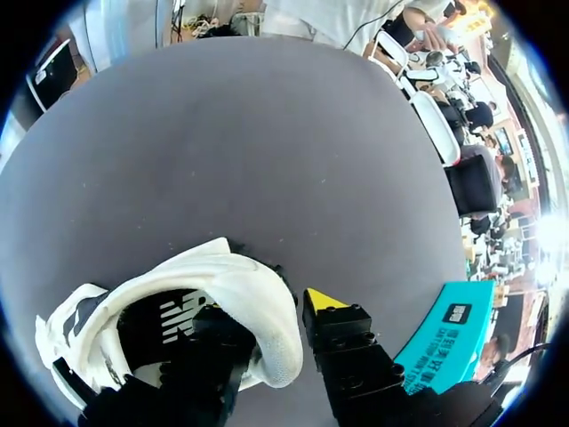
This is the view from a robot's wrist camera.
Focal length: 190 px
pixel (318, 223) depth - 19.9 cm
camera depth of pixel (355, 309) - 8.7 cm
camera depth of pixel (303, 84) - 23.9 cm
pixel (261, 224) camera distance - 17.7 cm
